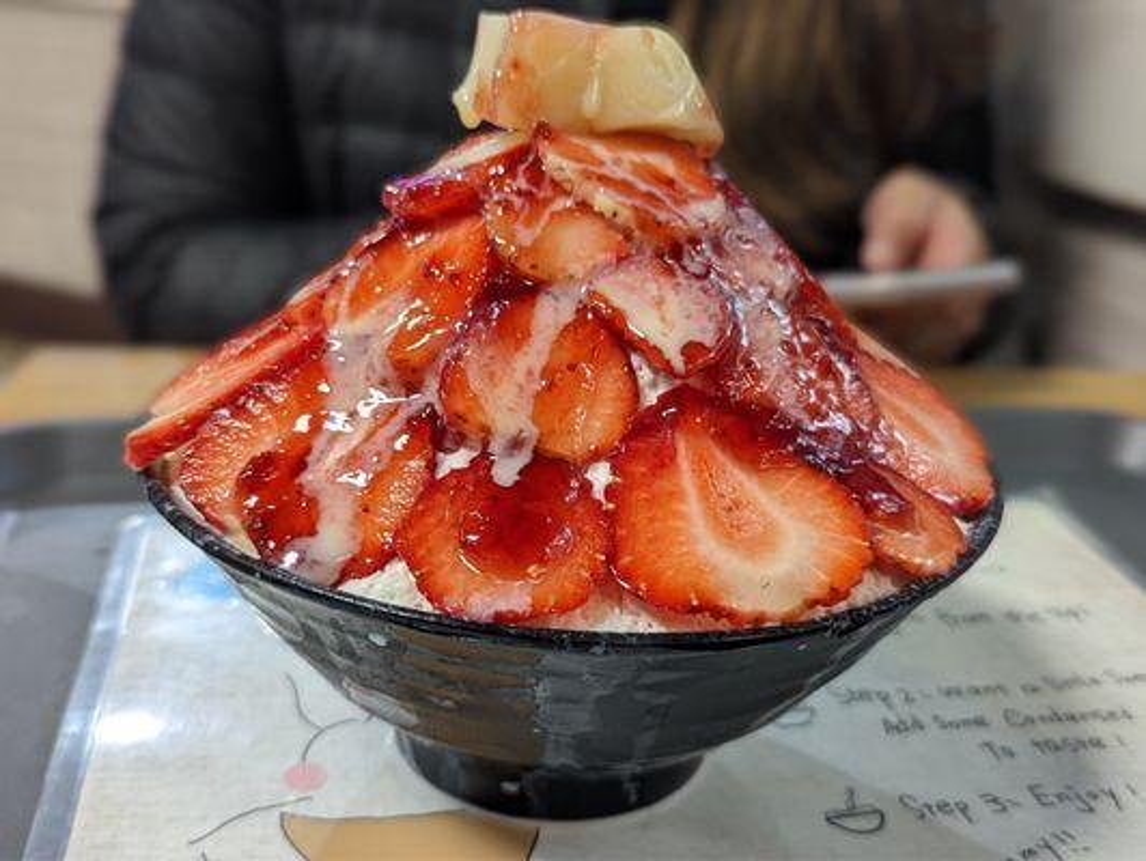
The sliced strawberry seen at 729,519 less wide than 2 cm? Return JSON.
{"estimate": false}
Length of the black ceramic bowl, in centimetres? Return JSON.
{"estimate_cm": 15.3}
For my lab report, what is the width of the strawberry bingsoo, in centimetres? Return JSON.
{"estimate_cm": 15.7}
